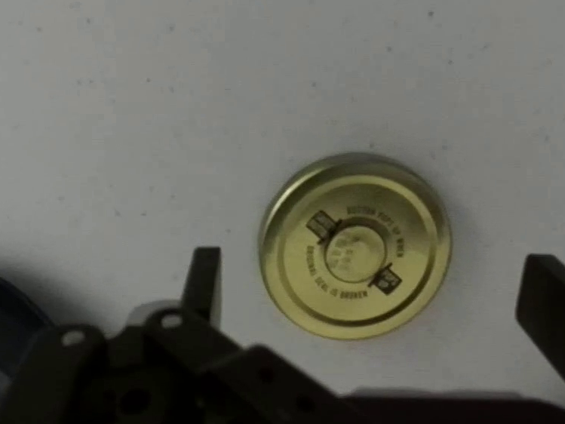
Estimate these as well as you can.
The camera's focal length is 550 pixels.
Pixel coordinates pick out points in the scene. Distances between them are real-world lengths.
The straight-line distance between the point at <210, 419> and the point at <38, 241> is 12 cm.
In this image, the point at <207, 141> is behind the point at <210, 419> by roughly 8 cm.
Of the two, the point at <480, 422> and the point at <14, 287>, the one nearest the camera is the point at <480, 422>.
